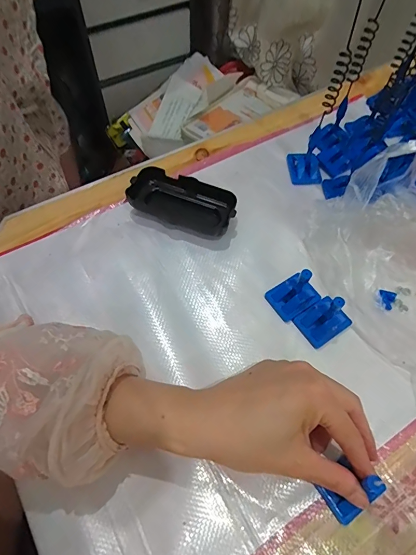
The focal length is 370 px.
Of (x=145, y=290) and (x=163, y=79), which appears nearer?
(x=145, y=290)

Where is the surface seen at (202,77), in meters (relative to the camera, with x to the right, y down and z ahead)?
(-0.017, -0.617, 1.137)

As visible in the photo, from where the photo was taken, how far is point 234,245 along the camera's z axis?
1.250 feet

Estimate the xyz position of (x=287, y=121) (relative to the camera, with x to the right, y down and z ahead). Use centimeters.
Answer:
(10.2, -20.1, 47.4)

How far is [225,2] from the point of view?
1.113 meters

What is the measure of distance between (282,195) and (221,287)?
0.137 m

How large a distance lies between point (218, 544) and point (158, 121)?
1.096 m

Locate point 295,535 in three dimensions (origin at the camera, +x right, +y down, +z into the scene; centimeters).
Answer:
(6.2, 18.3, 26.2)

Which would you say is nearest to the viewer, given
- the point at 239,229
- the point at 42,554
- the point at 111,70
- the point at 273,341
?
the point at 42,554

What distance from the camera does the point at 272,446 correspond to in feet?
0.778

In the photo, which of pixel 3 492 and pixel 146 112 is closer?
pixel 3 492

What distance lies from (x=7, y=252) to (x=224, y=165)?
25.4 centimetres

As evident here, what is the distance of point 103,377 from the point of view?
0.789 feet

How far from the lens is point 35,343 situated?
0.840 ft

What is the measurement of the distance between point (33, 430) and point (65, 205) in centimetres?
25.1

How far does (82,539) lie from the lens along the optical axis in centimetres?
25.6

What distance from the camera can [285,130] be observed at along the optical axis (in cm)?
46.6

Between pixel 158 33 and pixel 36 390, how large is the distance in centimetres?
113.5

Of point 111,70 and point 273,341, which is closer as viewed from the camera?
point 273,341

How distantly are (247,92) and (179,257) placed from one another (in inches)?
34.54

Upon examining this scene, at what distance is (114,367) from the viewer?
0.253 m

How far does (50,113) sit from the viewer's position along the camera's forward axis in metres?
0.977

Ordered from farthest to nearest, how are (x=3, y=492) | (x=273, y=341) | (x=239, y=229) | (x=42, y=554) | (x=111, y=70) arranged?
(x=111, y=70), (x=3, y=492), (x=239, y=229), (x=273, y=341), (x=42, y=554)
